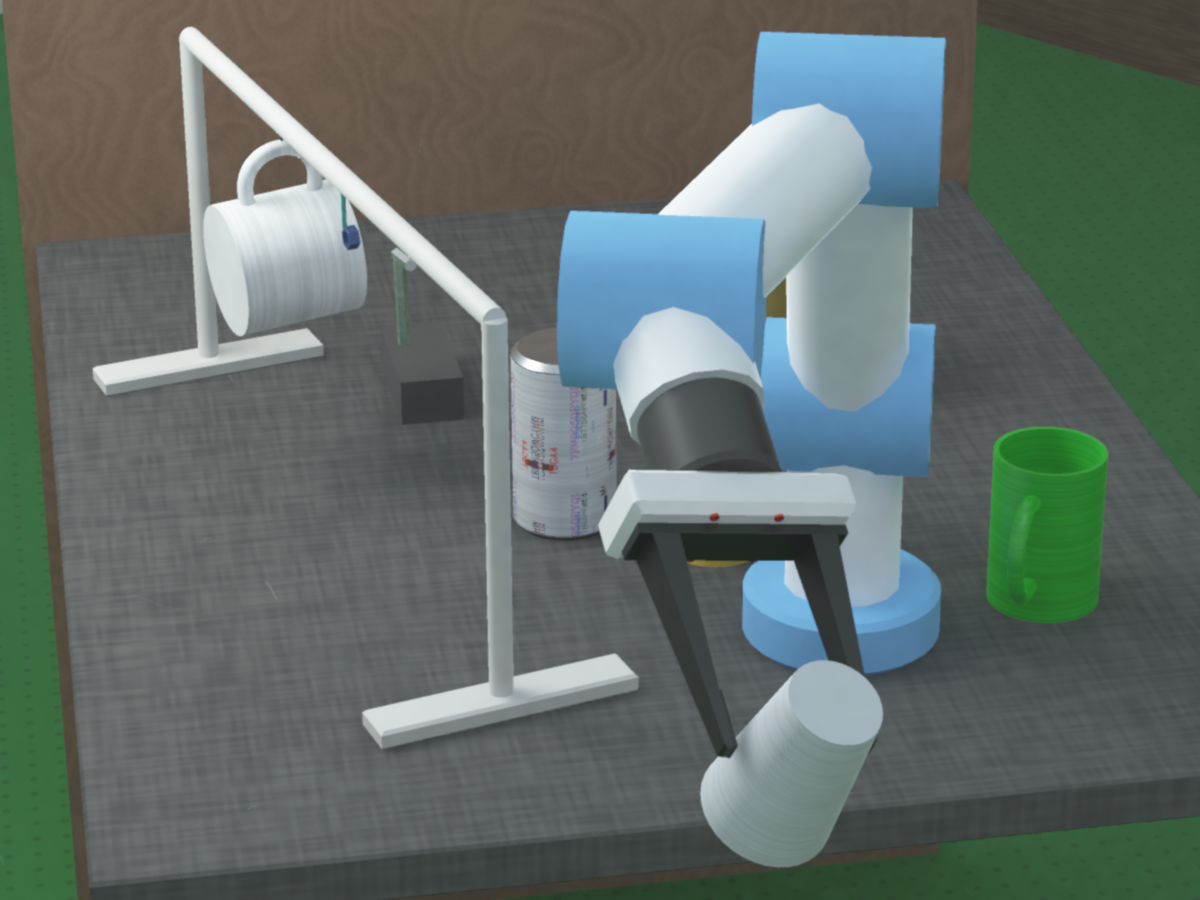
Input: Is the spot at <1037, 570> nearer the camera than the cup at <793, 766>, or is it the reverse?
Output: The cup at <793, 766>.
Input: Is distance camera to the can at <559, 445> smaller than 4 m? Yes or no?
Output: Yes.
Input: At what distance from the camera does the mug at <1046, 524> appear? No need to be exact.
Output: Approximately 2.0 m.
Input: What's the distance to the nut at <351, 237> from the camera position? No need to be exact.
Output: Approximately 2.1 m.
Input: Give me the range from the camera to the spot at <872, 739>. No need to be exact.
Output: Approximately 1.5 m.
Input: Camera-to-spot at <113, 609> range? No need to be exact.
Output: Approximately 2.1 m.
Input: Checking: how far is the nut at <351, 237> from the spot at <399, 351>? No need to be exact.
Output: Approximately 0.3 m.
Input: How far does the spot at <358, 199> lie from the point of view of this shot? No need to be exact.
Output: Approximately 2.0 m.
